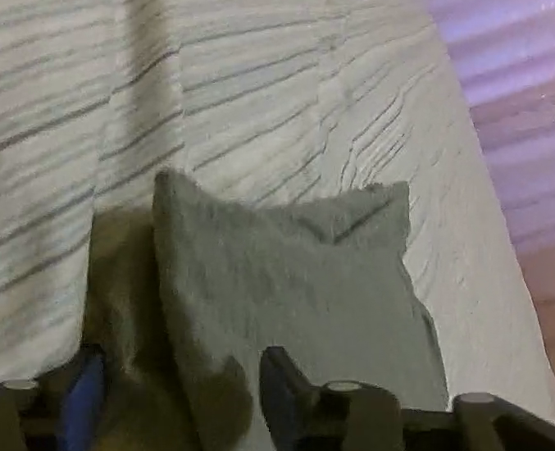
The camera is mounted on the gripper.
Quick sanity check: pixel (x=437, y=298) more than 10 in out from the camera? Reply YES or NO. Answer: YES
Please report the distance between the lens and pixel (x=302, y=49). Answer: 0.380 m
